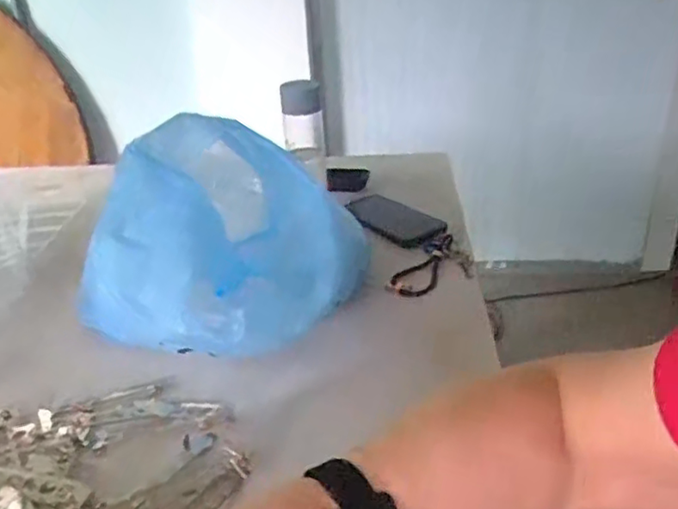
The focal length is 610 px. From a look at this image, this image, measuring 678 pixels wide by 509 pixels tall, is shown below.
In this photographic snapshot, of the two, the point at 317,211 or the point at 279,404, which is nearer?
the point at 279,404

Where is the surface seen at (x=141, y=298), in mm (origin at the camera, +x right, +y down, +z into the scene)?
(-191, 43, 588)

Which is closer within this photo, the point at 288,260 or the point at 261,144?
the point at 288,260

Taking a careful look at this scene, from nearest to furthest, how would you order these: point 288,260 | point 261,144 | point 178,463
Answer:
point 178,463 → point 288,260 → point 261,144

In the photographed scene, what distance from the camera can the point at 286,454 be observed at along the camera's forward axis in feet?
1.72

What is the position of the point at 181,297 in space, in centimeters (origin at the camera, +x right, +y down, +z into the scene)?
(-15.4, 4.2, 59.3)

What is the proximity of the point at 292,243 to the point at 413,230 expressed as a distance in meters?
0.29

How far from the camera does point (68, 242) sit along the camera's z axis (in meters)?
0.89

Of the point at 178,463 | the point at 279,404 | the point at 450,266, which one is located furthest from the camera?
the point at 450,266

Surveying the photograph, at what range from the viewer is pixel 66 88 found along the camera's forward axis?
2.00 metres

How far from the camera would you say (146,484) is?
0.49 metres

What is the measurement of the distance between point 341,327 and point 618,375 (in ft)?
1.11

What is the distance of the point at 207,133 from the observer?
72.4cm

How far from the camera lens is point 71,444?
528 mm

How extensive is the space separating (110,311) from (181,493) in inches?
9.05

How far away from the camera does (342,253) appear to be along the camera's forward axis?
68.8 centimetres

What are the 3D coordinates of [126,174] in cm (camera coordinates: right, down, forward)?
(-22.6, -8.6, 64.8)

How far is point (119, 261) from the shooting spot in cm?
60.3

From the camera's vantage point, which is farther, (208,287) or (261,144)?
(261,144)

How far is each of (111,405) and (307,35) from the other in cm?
132.2

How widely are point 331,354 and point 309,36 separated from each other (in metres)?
1.26

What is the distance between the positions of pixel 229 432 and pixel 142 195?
0.26 m

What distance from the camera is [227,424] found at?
21.30 inches
